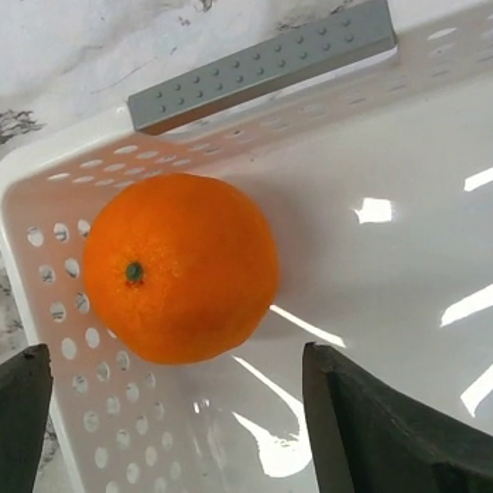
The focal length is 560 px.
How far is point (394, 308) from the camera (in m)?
0.231
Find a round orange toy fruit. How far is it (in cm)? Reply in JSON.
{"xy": [178, 254], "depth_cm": 18.5}
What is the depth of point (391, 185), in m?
0.223
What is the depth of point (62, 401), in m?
0.203
